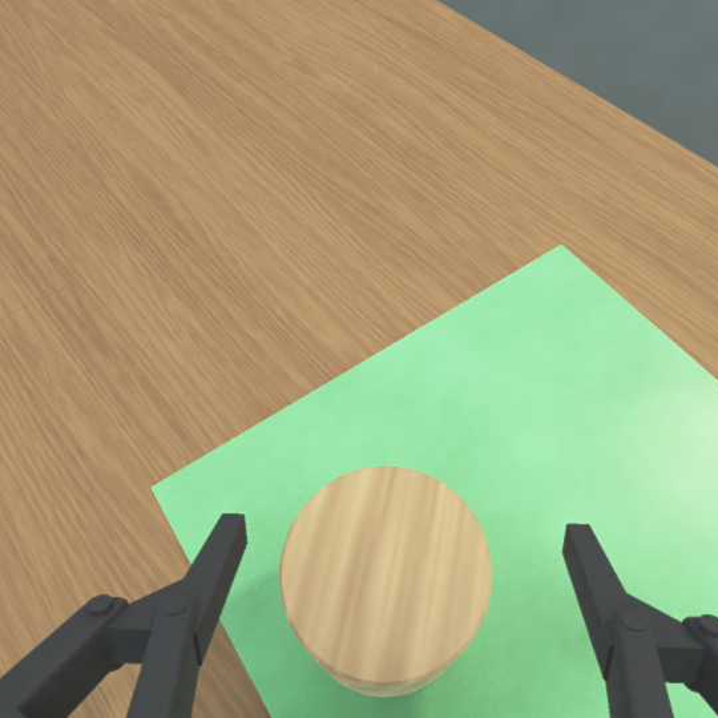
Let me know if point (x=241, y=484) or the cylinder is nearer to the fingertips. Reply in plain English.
Should be the cylinder.
